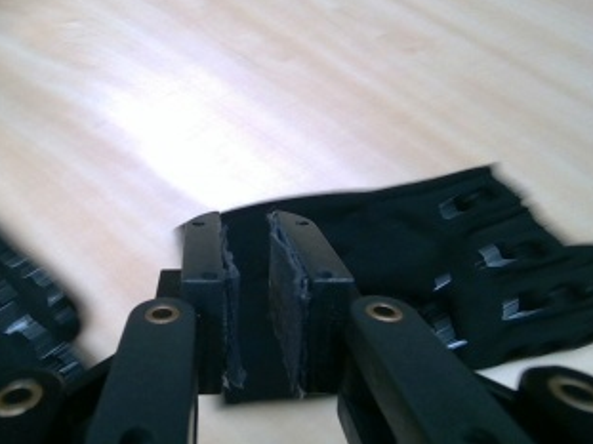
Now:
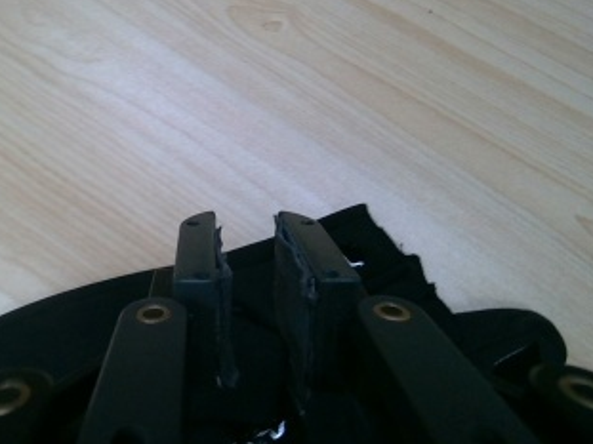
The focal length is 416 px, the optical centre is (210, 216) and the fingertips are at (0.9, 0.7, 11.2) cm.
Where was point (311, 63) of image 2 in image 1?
[442, 77]
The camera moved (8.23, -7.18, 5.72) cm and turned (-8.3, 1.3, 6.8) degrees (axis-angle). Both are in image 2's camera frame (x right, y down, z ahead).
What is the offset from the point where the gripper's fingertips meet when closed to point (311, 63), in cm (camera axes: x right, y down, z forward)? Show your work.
Match in image 1: (442, 77)
Lens distortion: small
With the camera's turn undone = (442, 77) rotated by (8.3, -1.3, -6.8) degrees = (422, -20)
Disparity in x = 422 - 311 = 111 px
Pixels from centre = 422 - 210 = 212 px
Depth = (focal length · move right - pixels from centre · move ahead) / disparity = (416 · 8.23 - 212 · 5.72) / 111 = (3423.68 - 1212.64) / 111 = 2211.04 / 111 = 19.9 cm
Right of the camera = (x - centre x) · depth / focal length = (311 - 210) · 19.9 / 416 = 4.8 cm
Down from the camera = (y - centre y) · depth / focal length = (63 - 216) · 19.9 / 416 = -7.3 cm
Offset = (right, down, depth) - fingertips = (4.8, -7.3, 19.9) - (0.9, 0.7, 11.2) = (3.9, -8.0, 8.7) cm
Would the fingertips close on that exact spot? no
